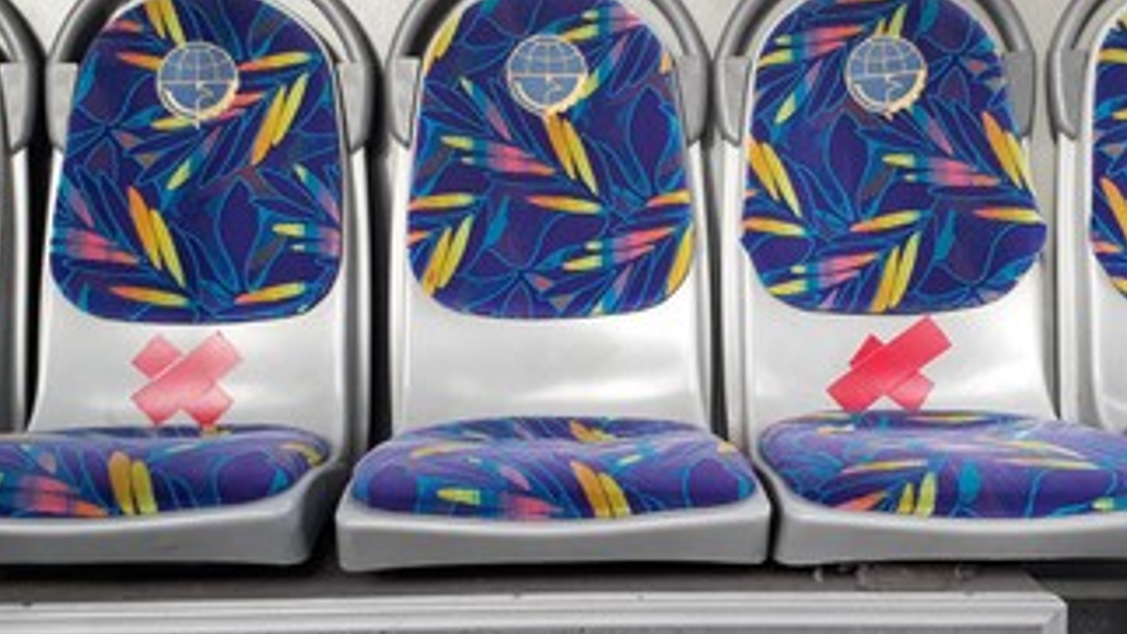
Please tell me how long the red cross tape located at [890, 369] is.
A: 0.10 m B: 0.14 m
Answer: B
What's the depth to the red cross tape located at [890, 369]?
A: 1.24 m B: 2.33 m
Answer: B
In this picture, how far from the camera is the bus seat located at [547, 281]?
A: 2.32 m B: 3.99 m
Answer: A
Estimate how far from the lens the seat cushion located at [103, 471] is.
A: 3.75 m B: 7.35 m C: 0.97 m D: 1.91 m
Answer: D
